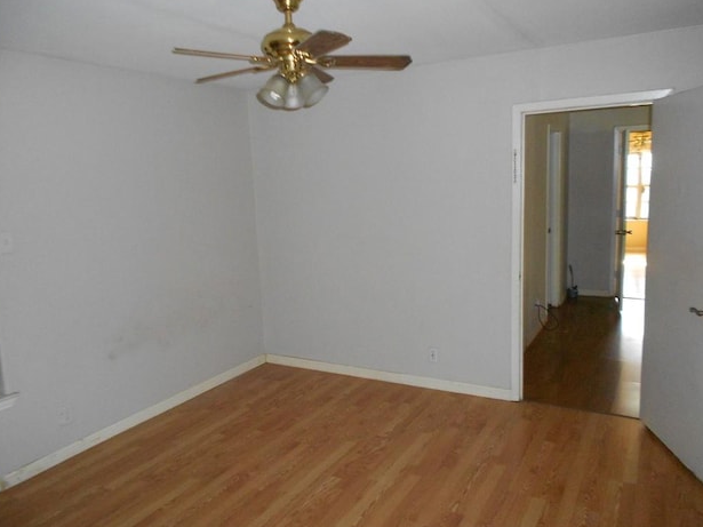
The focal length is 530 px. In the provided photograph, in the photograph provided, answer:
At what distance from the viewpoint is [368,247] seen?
424 cm

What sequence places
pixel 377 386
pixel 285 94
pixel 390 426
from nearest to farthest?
pixel 285 94 → pixel 390 426 → pixel 377 386

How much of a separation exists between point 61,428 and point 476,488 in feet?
8.13

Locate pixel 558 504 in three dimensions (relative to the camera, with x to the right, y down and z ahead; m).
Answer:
(1.02, 1.18, 2.61)

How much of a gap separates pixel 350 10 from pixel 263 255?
8.73 ft

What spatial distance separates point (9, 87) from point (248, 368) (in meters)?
2.80

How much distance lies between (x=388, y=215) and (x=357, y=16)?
69.4 inches

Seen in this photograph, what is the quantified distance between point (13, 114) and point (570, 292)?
247 inches

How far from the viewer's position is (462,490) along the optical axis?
9.10ft

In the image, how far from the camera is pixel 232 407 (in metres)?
3.95

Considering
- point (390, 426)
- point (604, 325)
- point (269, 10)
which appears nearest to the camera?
point (269, 10)

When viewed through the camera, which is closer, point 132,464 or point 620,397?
point 132,464

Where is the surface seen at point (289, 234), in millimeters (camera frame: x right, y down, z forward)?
(-536, -248, 4594)

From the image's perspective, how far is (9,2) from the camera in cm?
222

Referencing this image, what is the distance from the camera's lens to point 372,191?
4.14 metres

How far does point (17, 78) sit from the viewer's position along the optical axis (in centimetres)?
293

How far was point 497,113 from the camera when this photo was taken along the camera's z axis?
360 centimetres

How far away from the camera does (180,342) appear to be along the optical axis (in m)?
4.02

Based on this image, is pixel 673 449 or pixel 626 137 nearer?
pixel 673 449

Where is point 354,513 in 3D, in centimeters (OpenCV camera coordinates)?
(2, 123, 262)

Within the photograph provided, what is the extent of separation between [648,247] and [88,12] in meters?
3.27

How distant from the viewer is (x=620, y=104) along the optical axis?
3.27 meters

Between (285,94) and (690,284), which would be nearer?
(285,94)
